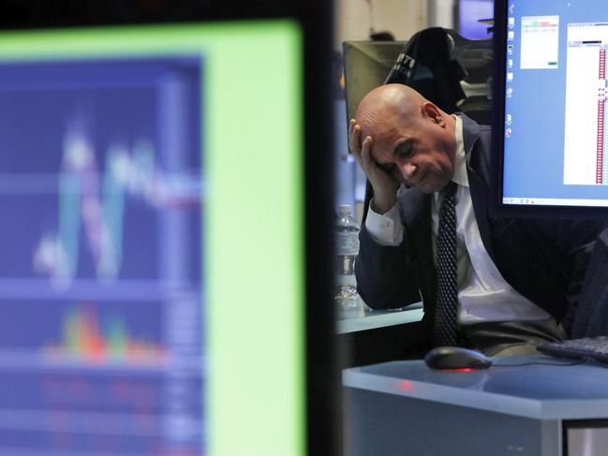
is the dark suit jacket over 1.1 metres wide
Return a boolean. false
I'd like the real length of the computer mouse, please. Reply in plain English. The maximum extent of the computer mouse is roughly 0.10 metres.
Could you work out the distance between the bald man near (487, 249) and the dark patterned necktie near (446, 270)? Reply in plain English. A string stretched from the bald man near (487, 249) to the dark patterned necktie near (446, 270) would measure 0.10 metres.
